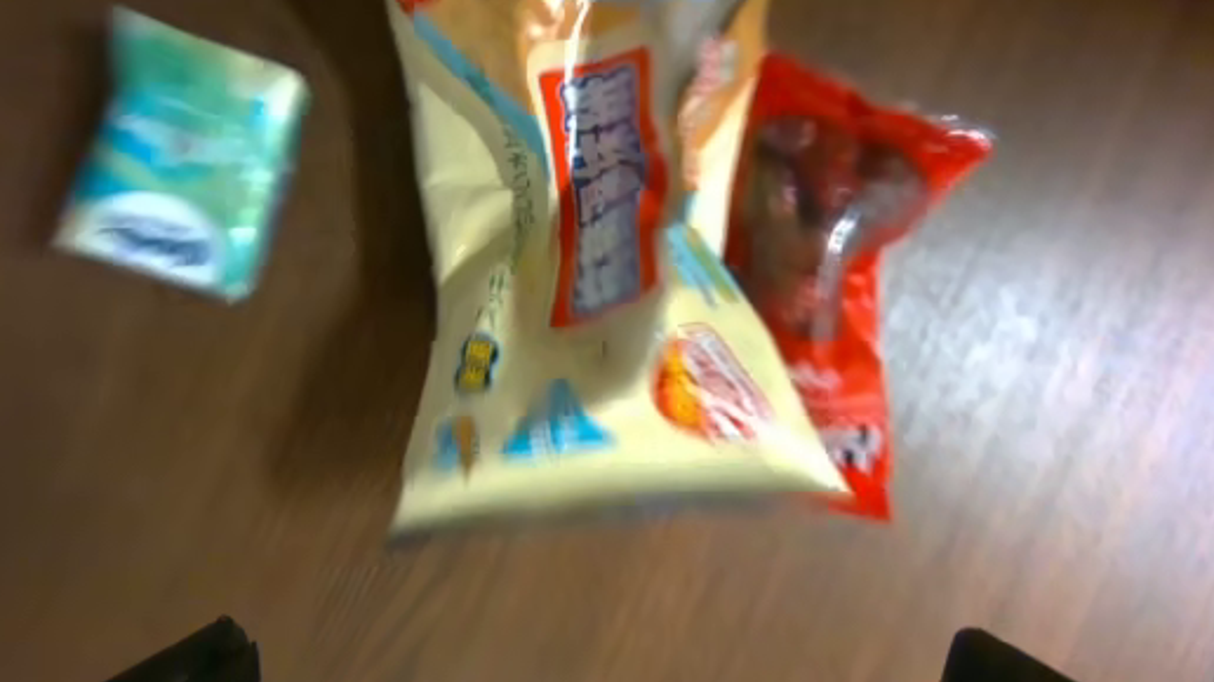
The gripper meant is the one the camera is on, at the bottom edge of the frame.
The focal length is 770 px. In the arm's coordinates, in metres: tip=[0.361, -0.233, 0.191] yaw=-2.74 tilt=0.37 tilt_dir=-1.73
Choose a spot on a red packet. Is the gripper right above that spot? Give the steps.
Red packet: pixel (850, 245)
Spot straight below the gripper: (488, 413)
Gap right in the picture ≈ 0.121 m
Gap up in the picture ≈ 0.064 m
Picture right, in the arm's axes = (cos(yaw), sin(yaw)) = (cos(-2.74), sin(-2.74)) = (-0.920, -0.391)
Picture up, in the arm's axes = (-sin(yaw), cos(yaw)) = (0.391, -0.920)
Move = gap right × picture right + gap up × picture up = 0.121 × (-0.920, -0.391) + 0.064 × (0.391, -0.920) = (-0.086, -0.106) m
Target = tip + move = (0.361, -0.233) + (-0.086, -0.106) = (0.275, -0.339) m
Length of the move = √((-0.086)² + (-0.106)²) = 0.136 m
Lined up (within 0.02 m)? 0.136 ≥ 0.02, so no
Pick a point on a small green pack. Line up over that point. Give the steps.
Small green pack: pixel (179, 156)
Spot straight below the gripper: (488, 413)
Gap right in the picture ≈ -0.099 m
Gap up in the picture ≈ 0.091 m
Picture right, in the arm's axes = (cos(yaw), sin(yaw)) = (cos(-2.74), sin(-2.74)) = (-0.920, -0.391)
Picture up, in the arm's axes = (-sin(yaw), cos(yaw)) = (0.391, -0.920)
Move = gap right × picture right + gap up × picture up = -0.099 × (-0.920, -0.391) + 0.091 × (0.391, -0.920) = (0.127, -0.045) m
Target = tip + move = (0.361, -0.233) + (0.127, -0.045) = (0.488, -0.278) m
Length of the move = √(0.127² + (-0.045)²) = 0.135 m
Already lined up (within 0.02 m)? 0.135 ≥ 0.02, so no
